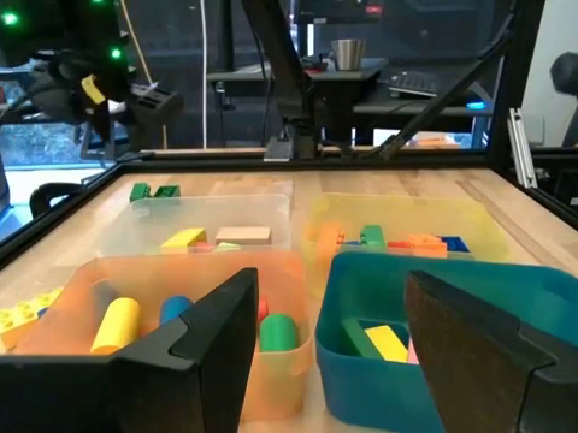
**Measure how much further back the point at (x=566, y=33) is relative to the point at (x=214, y=35). Roughly is fine.**
The camera's distance to the point at (x=566, y=33) is greater than its distance to the point at (x=214, y=35) by 967 millimeters.

**distance camera the point at (x=186, y=47)
Roughly is fine.**
The distance from the camera to the point at (x=186, y=47) is 2990 millimeters.

**Which object has the greater depth, the point at (x=361, y=183) or the point at (x=116, y=303)?**
Of the pair the point at (x=361, y=183) and the point at (x=116, y=303), the one farther out is the point at (x=361, y=183).

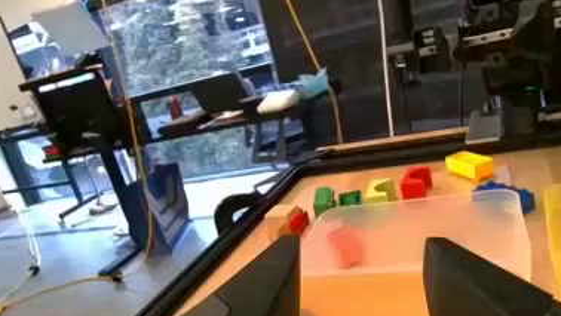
**Measure how much further back the point at (x=61, y=245) is relative to the point at (x=523, y=310). Roughly is fine.**
The camera's distance to the point at (x=61, y=245) is greater than its distance to the point at (x=523, y=310) by 3443 millimeters.

**distance camera the point at (x=101, y=235)
Roughly is fine.**
The distance from the camera to the point at (x=101, y=235) is 3484 millimeters.

**Which object has the greater depth, the point at (x=49, y=155) or the point at (x=391, y=290)?**
Of the pair the point at (x=49, y=155) and the point at (x=391, y=290), the one farther out is the point at (x=49, y=155).

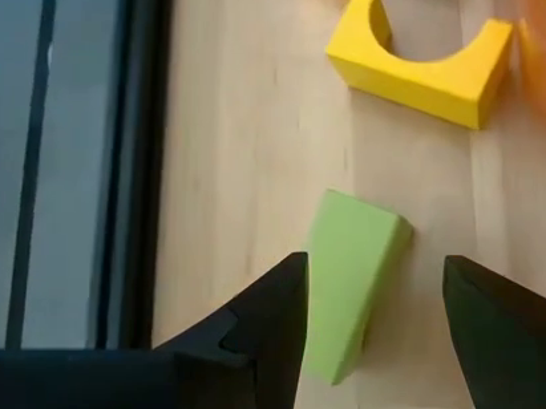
**Measure how much further back the point at (x=21, y=21) is relative to the point at (x=413, y=294). Roughly is fine.**
The camera's distance to the point at (x=21, y=21) is greater than its distance to the point at (x=413, y=294) by 1573 millimeters.

**distance camera the point at (x=478, y=357)
Roughly is fine.**
The distance from the camera to the point at (x=478, y=357) is 80 millimeters.

**Which object has the greater depth, the point at (x=121, y=286) or the point at (x=525, y=308)?**
Of the pair the point at (x=121, y=286) and the point at (x=525, y=308), the one farther out is the point at (x=121, y=286).

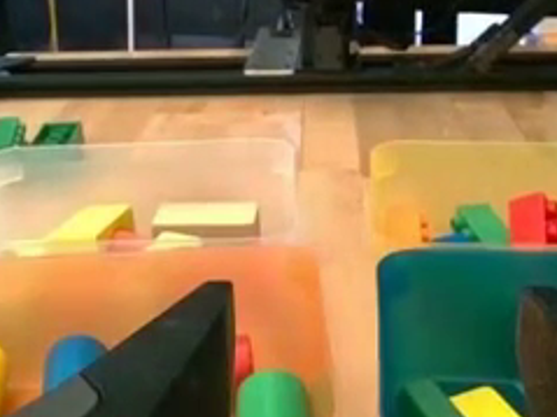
**Measure how much further back the point at (x=68, y=213) is relative to the point at (x=273, y=283). Roughly is fine.**
The camera's distance to the point at (x=68, y=213) is greater than its distance to the point at (x=273, y=283) by 140 millimeters.

**distance camera the point at (x=3, y=192)
Roughly is fine.**
The distance from the camera to the point at (x=3, y=192) is 490 millimeters.

**Which object has the greater depth, the point at (x=208, y=196) or the point at (x=15, y=75)?**
Of the pair the point at (x=208, y=196) and the point at (x=15, y=75), the one farther out is the point at (x=15, y=75).

